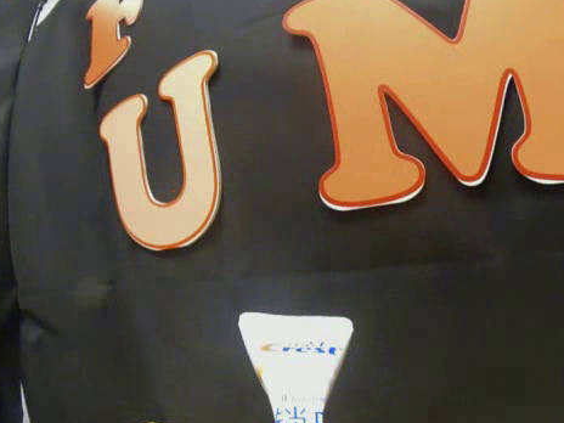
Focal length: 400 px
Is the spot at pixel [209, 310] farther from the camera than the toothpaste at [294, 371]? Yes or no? Yes
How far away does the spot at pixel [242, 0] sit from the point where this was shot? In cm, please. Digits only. 49.6
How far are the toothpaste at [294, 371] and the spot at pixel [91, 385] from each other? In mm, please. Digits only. 701
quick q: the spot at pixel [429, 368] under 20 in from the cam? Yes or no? Yes
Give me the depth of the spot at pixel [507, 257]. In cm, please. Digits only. 33.7
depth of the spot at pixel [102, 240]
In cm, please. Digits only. 66.2
